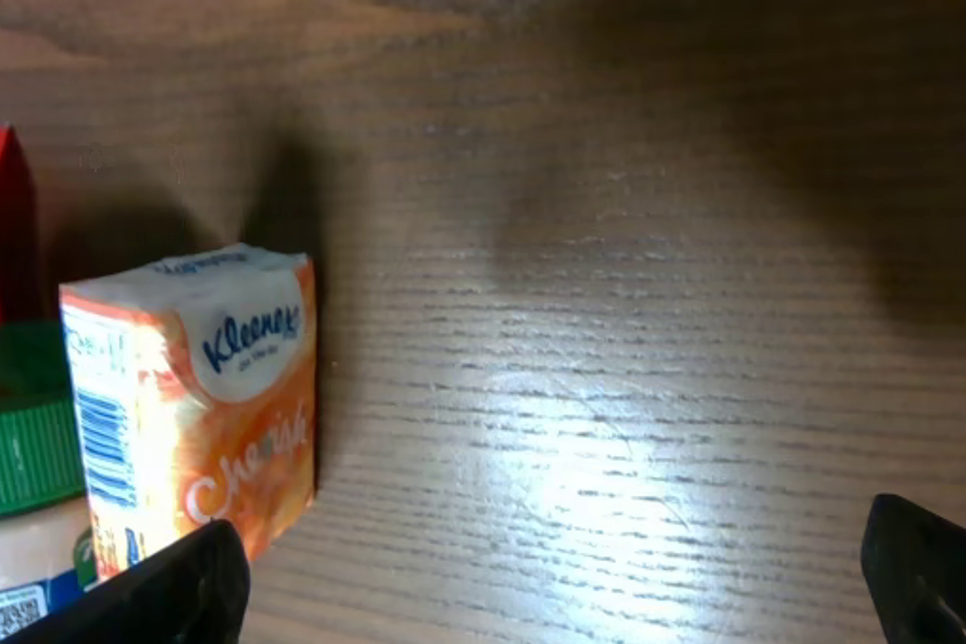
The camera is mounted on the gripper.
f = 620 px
If you flipped this picture across its vertical axis, on which side of the green-lidded jar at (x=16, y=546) would the orange tissue pack be: left or right?

left

On a round trip from its current spot to the barcode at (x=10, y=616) and back, does the gripper's outbound leg head left in the camera view?

yes

Gust hitting the orange tissue pack on its outward-facing side: would it move right or left in the photo?

right

Hit the barcode sideways toward the nearest side edge of the frame. Which way is that, left or right?

left

